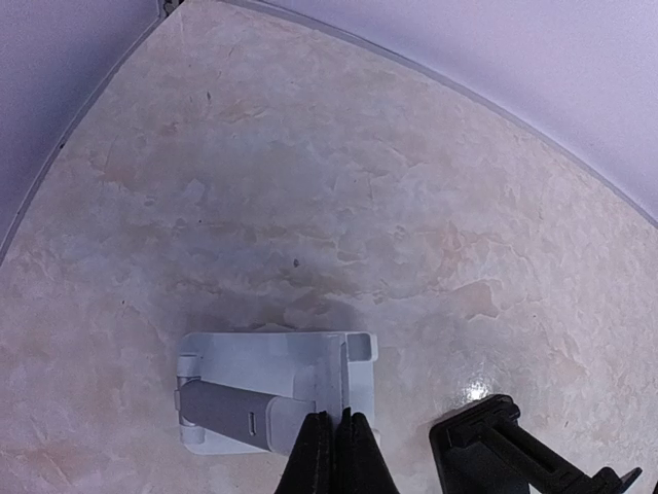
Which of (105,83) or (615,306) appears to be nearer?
(105,83)

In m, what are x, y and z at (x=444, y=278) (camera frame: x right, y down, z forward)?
(0.082, 0.022, 0.251)

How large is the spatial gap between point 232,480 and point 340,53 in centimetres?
34.0

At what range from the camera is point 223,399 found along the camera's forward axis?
0.134 metres

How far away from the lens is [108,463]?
0.544 ft

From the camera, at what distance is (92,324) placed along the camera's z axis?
189 mm

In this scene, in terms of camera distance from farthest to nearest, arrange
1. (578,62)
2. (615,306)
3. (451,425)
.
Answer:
(615,306)
(578,62)
(451,425)

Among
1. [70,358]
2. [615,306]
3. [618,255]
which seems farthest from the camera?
[618,255]

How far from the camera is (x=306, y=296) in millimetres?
226

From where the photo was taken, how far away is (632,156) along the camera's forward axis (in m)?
0.319

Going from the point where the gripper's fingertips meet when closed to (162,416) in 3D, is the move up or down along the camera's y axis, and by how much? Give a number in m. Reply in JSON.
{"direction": "down", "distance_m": 0.049}

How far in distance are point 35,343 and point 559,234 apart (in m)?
0.429

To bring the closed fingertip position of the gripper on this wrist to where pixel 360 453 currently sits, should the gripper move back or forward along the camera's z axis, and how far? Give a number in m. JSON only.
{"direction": "back", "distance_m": 0.024}

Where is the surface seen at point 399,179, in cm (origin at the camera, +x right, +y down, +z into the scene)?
(5.2, -5.1, 26.6)

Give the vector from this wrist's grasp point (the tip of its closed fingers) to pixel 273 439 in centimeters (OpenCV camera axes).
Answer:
(-2.1, 1.6, 1.8)

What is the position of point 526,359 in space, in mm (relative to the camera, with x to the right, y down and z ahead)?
(155, 88, 248)

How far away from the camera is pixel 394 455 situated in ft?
0.680

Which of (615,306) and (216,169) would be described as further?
(615,306)

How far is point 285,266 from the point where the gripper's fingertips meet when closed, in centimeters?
14.3

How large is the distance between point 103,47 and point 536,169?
430mm

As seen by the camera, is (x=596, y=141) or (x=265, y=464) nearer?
(x=265, y=464)

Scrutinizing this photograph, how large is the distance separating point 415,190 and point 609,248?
24.2 centimetres

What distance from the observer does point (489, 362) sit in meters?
0.241

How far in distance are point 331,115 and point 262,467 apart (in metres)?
0.252

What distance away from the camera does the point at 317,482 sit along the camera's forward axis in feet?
0.203

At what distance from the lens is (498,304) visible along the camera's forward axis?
256mm

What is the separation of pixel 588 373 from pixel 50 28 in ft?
1.756
